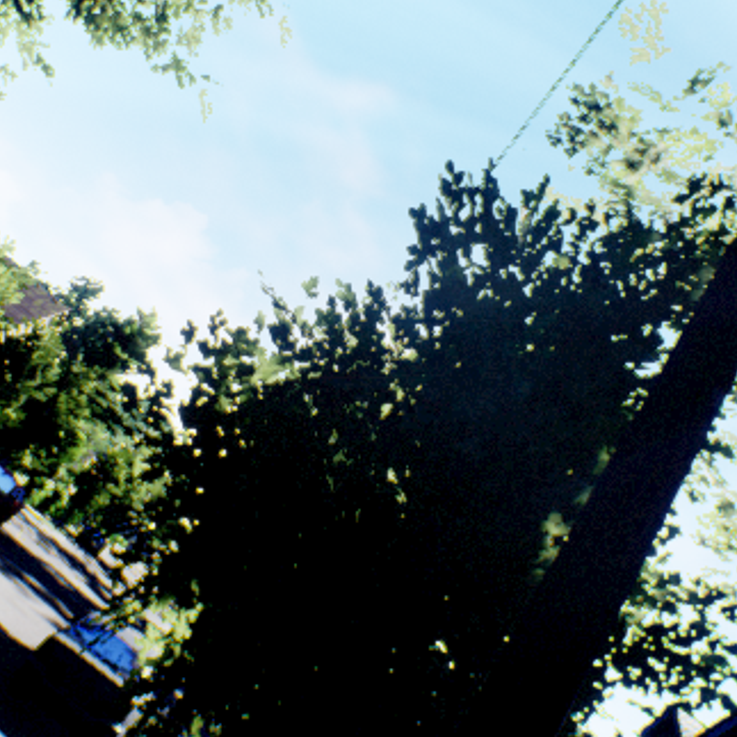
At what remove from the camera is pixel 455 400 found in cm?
424

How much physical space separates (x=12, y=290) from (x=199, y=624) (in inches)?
693

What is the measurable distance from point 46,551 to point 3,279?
19.8m

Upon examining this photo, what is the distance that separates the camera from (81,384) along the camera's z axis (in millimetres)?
34226

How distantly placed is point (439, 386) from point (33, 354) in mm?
25141

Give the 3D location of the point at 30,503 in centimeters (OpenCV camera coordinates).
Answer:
(-2268, 843, 4995)

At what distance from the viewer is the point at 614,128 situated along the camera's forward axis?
422 inches

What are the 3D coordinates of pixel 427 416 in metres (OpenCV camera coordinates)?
(0.31, 0.21, 4.04)

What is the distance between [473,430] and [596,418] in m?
0.73

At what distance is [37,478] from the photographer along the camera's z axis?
1950 inches

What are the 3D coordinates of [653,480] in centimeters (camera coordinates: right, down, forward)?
(84, 30, 228)

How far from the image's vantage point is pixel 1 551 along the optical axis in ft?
79.4

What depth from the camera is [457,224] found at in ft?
14.0

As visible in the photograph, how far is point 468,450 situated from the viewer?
13.0 feet

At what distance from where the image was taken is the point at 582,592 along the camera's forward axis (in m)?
2.15

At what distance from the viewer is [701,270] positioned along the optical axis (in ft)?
15.3
